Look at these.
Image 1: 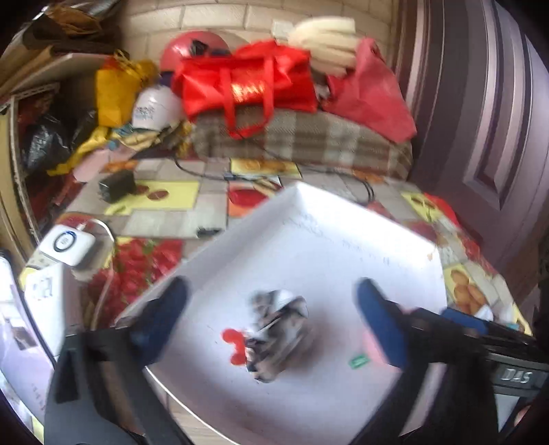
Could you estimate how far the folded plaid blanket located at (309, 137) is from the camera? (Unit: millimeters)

569

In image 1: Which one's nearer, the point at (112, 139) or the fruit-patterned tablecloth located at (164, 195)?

fruit-patterned tablecloth located at (164, 195)

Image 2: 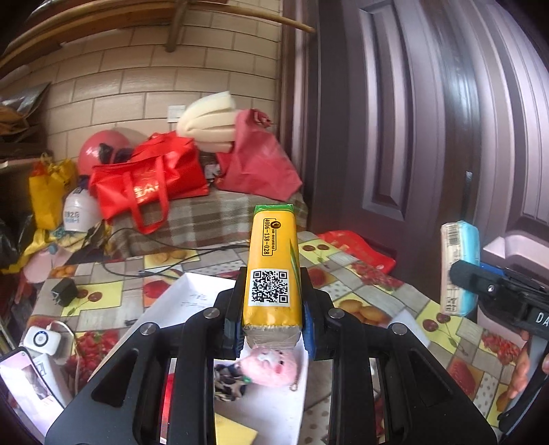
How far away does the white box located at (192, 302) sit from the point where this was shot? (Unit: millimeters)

365

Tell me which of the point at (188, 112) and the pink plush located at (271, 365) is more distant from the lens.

point at (188, 112)

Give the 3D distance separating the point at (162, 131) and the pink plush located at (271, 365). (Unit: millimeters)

972

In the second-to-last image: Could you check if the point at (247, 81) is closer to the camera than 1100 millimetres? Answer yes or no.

yes

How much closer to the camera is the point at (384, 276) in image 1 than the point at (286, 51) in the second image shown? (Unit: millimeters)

542

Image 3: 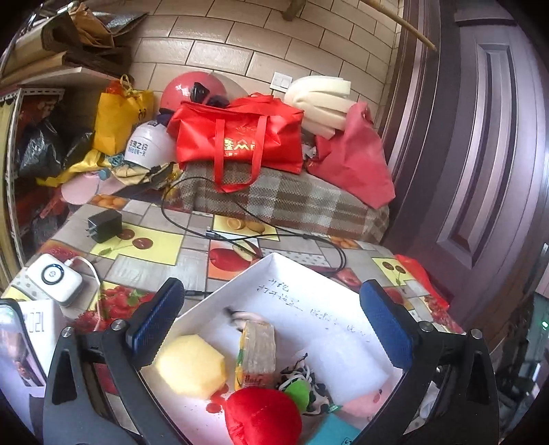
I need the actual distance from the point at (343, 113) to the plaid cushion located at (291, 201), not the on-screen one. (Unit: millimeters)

361

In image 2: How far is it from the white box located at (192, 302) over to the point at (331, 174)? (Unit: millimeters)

730

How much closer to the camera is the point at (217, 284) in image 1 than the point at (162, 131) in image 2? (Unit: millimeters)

605

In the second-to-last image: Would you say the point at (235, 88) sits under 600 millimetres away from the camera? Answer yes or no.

no

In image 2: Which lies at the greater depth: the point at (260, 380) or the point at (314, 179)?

point at (314, 179)

